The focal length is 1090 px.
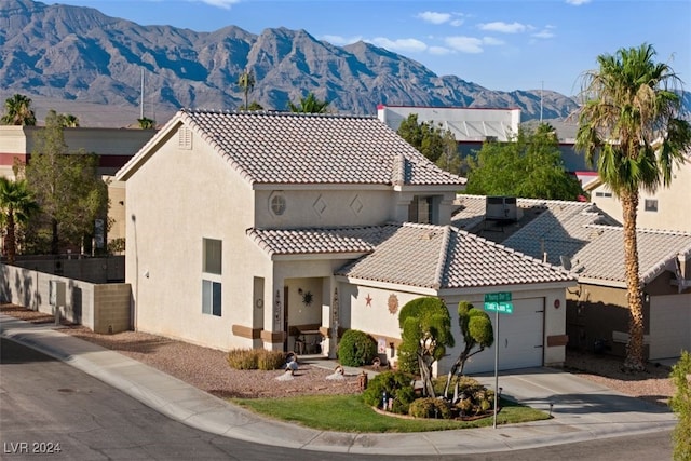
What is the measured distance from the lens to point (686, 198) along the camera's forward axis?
49.8 metres

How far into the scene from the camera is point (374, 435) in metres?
25.4

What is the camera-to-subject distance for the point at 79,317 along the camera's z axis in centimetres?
4134

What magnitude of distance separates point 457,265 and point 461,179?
719 cm

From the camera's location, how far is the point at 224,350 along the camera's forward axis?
35875 millimetres

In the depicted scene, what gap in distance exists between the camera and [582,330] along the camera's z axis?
122ft

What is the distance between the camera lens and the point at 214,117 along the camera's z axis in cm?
3862

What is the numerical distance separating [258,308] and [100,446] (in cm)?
1132

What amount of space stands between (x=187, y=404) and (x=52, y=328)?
1407 centimetres

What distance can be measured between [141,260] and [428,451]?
63.4 feet

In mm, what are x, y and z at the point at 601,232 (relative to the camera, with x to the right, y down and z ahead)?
(9300, 78, 39656)

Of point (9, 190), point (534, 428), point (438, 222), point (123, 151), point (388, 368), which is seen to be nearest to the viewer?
point (534, 428)

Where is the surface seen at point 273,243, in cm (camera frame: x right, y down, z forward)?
(-225, 41, 3425)

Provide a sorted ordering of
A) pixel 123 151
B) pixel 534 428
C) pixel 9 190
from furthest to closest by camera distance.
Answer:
pixel 123 151, pixel 9 190, pixel 534 428

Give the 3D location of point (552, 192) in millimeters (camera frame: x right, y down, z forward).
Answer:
(11334, -2072, 59938)

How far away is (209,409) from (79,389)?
4.50 metres

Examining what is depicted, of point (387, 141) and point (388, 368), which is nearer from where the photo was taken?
point (388, 368)

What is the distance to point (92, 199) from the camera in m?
55.2

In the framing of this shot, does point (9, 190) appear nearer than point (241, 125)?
No

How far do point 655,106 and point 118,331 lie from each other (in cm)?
2087

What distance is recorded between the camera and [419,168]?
1545 inches

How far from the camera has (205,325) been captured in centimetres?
3694

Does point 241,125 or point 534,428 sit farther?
point 241,125
